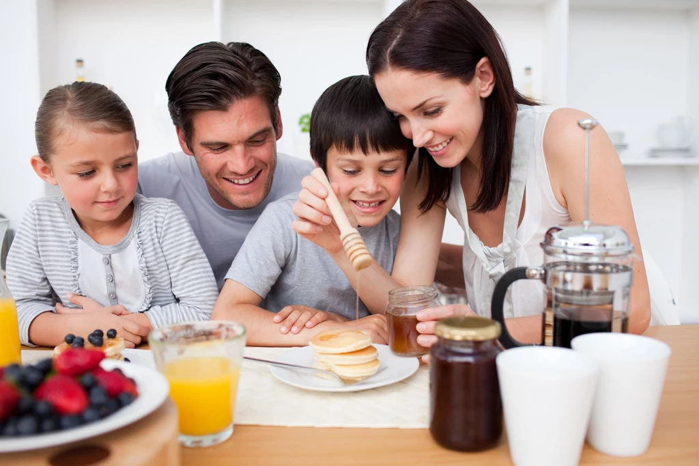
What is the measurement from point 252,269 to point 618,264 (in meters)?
1.00

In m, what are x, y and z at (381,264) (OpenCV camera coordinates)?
(0.10, 0.10, 1.78)

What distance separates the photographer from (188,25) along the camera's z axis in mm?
3043

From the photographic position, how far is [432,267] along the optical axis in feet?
5.51

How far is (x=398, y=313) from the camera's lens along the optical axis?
1125 mm

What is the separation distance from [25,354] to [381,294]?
0.86 m

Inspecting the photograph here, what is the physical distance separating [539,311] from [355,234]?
81 cm

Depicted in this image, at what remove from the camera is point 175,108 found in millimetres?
1843

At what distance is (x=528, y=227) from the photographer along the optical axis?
1551 mm

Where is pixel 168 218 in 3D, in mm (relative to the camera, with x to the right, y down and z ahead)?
(-542, -42, 1744)

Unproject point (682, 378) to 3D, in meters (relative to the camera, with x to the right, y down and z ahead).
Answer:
(0.59, 0.26, 1.04)

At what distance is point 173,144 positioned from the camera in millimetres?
3090

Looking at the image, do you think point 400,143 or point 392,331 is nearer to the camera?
point 392,331

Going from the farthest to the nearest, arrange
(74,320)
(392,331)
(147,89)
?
1. (147,89)
2. (74,320)
3. (392,331)

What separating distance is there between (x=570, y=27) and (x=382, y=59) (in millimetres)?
2314

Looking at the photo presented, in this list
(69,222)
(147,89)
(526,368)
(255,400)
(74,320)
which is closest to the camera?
(526,368)

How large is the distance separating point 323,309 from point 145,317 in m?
0.53

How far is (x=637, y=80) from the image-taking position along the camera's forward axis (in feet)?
11.0

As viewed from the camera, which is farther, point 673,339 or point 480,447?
point 673,339

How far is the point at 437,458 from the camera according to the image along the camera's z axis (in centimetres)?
75

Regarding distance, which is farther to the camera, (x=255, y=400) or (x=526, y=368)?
(x=255, y=400)

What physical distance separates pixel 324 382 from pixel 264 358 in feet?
0.72

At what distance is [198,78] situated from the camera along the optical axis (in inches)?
69.5
